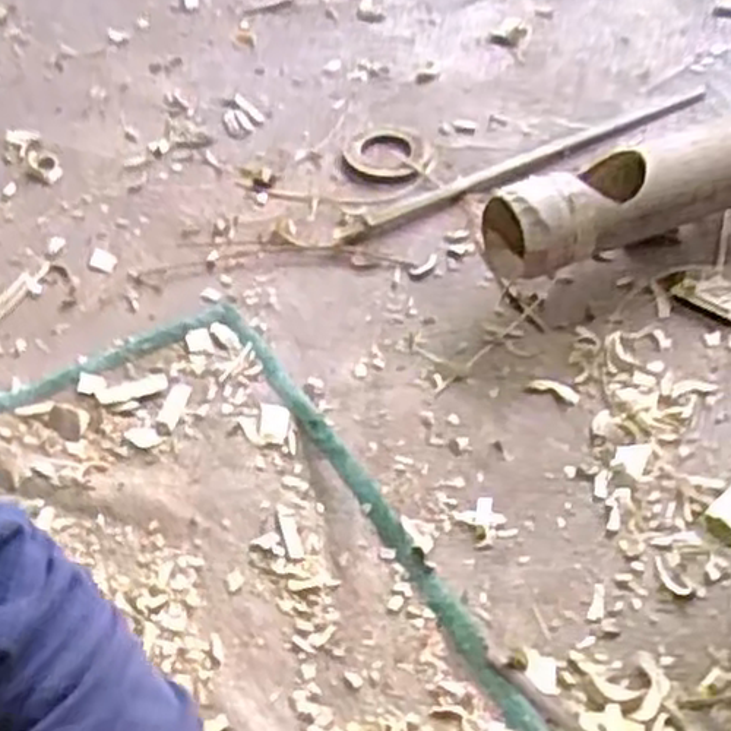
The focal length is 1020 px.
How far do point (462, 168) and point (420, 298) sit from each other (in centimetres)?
14.2

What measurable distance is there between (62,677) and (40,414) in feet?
1.303

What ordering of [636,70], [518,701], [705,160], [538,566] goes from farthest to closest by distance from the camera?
1. [636,70]
2. [705,160]
3. [538,566]
4. [518,701]

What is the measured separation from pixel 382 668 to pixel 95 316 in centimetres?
33.9

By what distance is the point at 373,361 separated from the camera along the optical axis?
0.707 meters

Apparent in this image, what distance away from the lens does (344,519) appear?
2.026 feet

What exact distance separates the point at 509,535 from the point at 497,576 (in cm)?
2.9

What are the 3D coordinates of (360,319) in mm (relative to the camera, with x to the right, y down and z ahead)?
(-4, -32, 735)

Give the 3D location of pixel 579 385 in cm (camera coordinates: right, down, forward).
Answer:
(14.4, 1.5, 69.7)

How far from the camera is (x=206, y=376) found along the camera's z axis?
0.690 meters

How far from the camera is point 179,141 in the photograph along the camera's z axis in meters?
0.859

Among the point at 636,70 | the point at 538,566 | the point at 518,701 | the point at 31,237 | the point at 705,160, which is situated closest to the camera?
the point at 518,701

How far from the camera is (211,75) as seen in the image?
0.912 m

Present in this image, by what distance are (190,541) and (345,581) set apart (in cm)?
9.9

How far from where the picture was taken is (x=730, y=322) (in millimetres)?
733

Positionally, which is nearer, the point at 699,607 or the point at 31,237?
the point at 699,607

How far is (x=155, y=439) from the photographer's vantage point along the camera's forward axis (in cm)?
65.6

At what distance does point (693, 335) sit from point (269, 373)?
29.6 centimetres

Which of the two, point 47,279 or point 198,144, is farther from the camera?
point 198,144

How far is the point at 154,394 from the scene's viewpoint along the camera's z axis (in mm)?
677

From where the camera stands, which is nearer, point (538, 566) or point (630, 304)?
point (538, 566)

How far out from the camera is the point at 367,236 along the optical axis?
0.778 metres

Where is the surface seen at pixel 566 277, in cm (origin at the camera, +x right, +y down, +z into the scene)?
(14.6, -6.3, 75.9)
